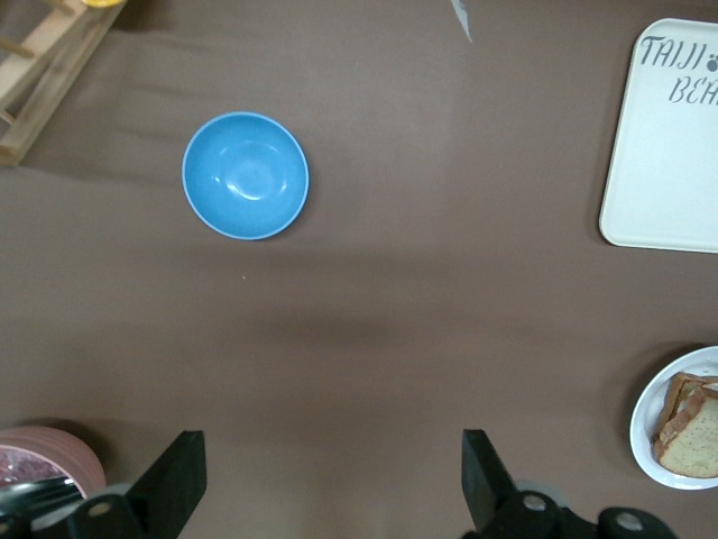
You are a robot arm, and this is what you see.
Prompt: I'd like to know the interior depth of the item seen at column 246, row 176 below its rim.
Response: Approximately 3.7 centimetres.

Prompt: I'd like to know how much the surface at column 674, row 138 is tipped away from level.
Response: Approximately 0 degrees.

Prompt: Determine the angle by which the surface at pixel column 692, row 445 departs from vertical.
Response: Approximately 78 degrees.

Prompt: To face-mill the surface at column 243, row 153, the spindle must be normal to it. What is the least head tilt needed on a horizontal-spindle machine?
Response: Approximately 71 degrees.

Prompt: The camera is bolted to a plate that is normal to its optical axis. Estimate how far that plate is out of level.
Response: Approximately 12 degrees.

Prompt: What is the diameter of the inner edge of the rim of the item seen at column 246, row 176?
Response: Approximately 12.5 centimetres.

